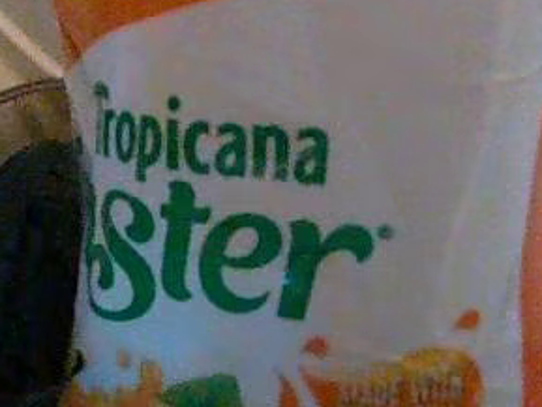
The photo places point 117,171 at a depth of 2.5 inches.
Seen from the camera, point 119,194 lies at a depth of 2.5 inches.
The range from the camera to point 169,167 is 2.4 inches.
